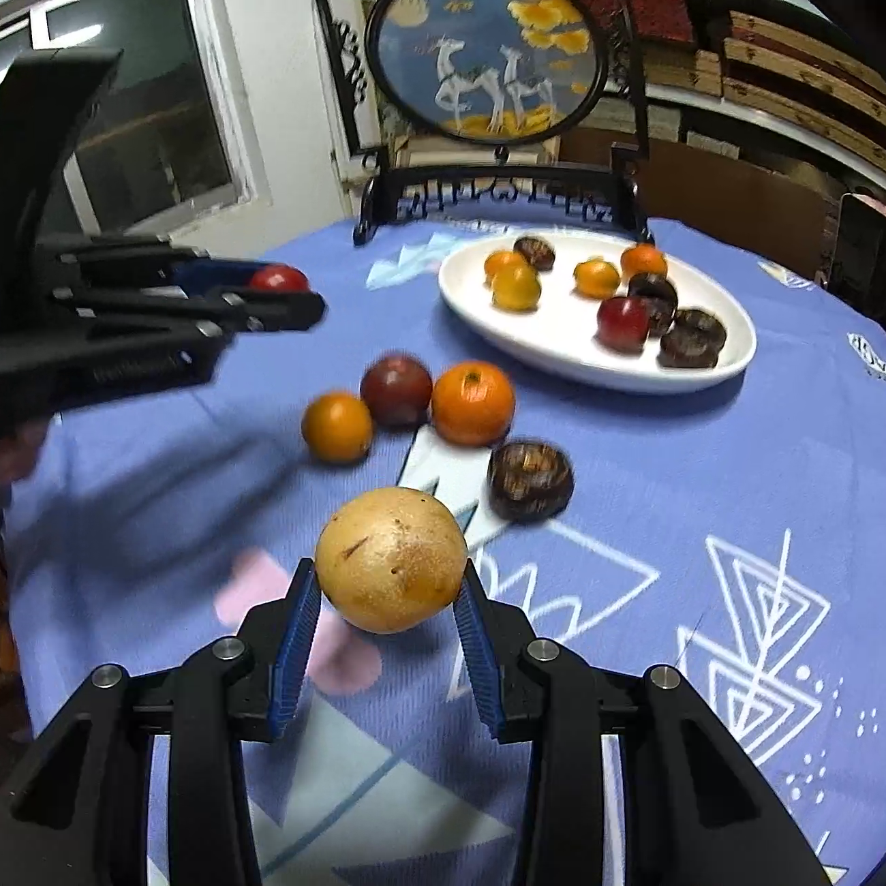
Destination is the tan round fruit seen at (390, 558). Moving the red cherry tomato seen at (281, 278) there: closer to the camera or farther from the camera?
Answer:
closer
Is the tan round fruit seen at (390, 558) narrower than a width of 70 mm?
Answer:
yes
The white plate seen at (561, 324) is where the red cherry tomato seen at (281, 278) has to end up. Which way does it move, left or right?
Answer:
right
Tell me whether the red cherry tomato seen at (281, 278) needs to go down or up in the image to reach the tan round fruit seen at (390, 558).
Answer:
down
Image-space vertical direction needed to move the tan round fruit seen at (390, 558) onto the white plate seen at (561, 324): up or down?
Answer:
up
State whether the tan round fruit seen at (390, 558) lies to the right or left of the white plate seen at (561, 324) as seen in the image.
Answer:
left
